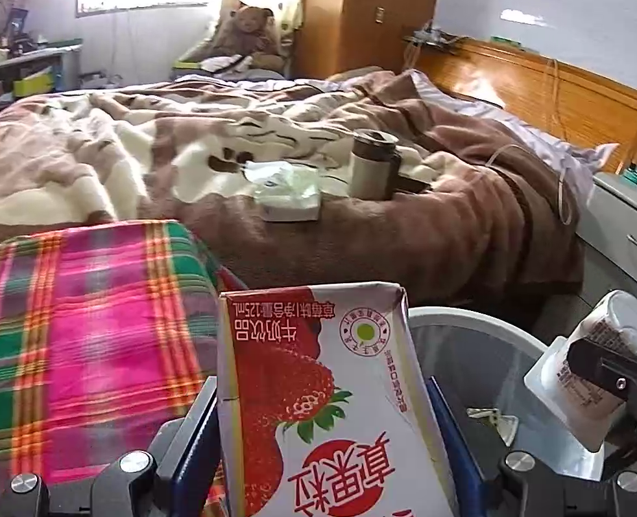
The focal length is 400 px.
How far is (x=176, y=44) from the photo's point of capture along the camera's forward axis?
2197 mm

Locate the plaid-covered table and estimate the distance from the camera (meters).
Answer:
[73, 317], 0.302 meters

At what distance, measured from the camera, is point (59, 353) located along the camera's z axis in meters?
0.27

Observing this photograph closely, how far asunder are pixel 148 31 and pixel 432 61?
1745 millimetres

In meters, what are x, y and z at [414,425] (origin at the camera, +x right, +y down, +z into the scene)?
(0.023, 0.039, 0.086)

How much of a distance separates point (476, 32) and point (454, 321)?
1.81 metres

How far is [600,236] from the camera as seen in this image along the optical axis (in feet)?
2.46

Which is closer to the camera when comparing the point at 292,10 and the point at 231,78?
the point at 231,78

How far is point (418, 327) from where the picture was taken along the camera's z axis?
364mm

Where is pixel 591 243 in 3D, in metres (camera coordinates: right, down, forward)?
(0.635, -0.043, 0.774)

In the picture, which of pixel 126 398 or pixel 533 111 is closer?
pixel 126 398

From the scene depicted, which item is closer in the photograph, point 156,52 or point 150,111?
point 150,111

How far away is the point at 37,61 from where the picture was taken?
166.4 cm

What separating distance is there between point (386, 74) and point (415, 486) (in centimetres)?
175.2

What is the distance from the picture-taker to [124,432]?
224mm

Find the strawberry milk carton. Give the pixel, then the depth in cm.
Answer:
(326, 409), 8.8 cm

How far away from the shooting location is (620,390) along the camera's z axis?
126 millimetres

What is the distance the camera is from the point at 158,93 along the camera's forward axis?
51.19 inches

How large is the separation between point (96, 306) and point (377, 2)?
203.9 cm
